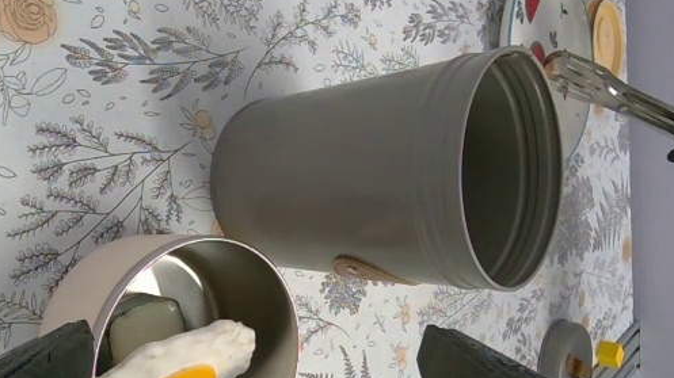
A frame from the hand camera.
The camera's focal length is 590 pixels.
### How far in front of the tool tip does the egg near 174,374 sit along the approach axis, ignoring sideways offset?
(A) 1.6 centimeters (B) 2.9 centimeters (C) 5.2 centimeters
(C) 5.2 centimeters

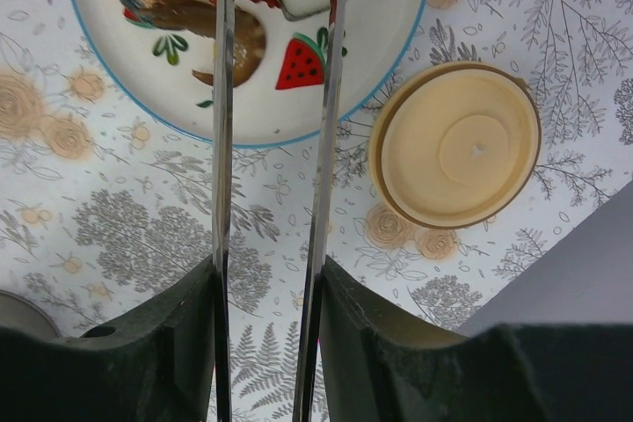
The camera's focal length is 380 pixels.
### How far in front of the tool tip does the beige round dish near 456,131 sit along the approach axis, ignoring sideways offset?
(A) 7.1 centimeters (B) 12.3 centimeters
(B) 12.3 centimeters

